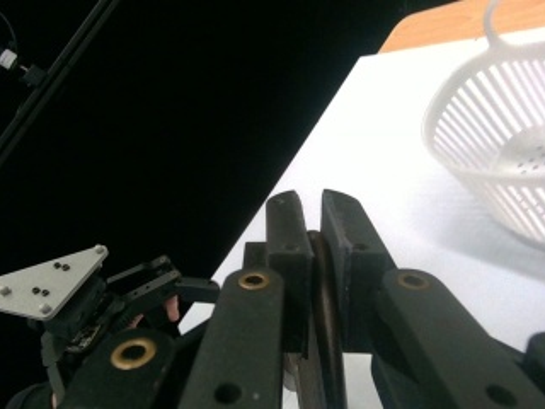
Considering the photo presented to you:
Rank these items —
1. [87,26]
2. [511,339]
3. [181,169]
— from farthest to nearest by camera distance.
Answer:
[181,169]
[87,26]
[511,339]

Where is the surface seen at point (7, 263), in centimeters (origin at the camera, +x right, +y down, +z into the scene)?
(-72.0, 16.0, 100.5)

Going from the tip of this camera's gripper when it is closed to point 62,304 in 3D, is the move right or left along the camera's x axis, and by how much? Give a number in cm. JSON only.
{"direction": "left", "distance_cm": 15.3}

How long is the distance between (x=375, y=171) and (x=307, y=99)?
3.194 ft

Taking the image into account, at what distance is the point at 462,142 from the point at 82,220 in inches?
41.29

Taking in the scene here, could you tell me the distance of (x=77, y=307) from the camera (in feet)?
0.87

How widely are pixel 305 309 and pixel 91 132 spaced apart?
3.570 ft

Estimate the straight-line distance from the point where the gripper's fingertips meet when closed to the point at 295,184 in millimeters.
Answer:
412

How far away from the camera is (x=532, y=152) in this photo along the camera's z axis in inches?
11.20

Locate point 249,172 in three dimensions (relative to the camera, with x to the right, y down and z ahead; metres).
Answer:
(-0.079, -0.109, 1.289)

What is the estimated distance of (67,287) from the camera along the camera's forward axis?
259mm

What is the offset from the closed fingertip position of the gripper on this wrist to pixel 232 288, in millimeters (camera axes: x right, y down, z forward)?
(-17, 10, -42)

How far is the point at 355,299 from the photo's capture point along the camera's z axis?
80mm

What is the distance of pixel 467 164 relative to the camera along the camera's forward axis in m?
0.28

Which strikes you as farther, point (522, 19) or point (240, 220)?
point (240, 220)

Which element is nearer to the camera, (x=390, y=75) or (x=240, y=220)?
(x=390, y=75)

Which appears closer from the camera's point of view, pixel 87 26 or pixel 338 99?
pixel 338 99

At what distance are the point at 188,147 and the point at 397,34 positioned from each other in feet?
2.48

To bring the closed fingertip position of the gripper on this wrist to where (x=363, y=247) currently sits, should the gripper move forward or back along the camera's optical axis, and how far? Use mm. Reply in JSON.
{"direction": "back", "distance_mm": 32}

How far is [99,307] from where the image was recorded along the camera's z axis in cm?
28.5

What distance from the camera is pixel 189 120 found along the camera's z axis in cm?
114.4

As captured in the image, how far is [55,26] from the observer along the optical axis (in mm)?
933

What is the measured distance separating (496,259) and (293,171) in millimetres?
321

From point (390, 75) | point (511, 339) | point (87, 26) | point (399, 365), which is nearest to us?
point (399, 365)

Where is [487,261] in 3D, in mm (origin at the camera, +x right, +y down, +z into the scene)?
(158, 42, 269)

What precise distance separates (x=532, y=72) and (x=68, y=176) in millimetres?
1069

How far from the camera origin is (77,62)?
0.96 meters
